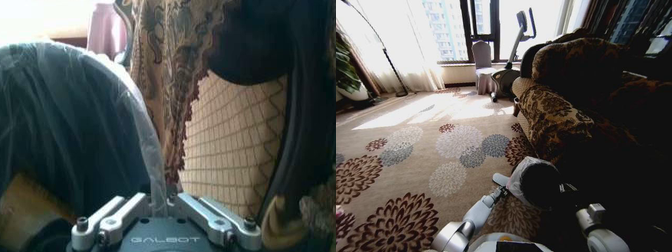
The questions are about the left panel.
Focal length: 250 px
> The spot at x=304, y=143 farther than the spot at x=212, y=47 by? Reply in plain English.
10.4cm farther.
> How far is the trash bin near x=12, y=127 from where the picture was taken? Reply in plain English.
21.3cm from the camera.
> Please tell me whether the spot at x=41, y=56 or the spot at x=311, y=66 is farther from the camera. Reply in plain English.
The spot at x=311, y=66 is further away.
> Camera-to-spot at x=64, y=85 range? Reply in plain English.
About 21.6cm from the camera.
> Could you work out the distance between the spot at x=311, y=66 and the trash bin near x=12, y=127? Reply in plain English.
Close to 38.8cm.
> Is the gap between the camera and the spot at x=121, y=122 smaller than 9.8cm? True or false?
false
> Give the 3D distance separating the spot at x=212, y=47 and the spot at x=64, y=85. Reply in plain English.
Just about 18.1cm.
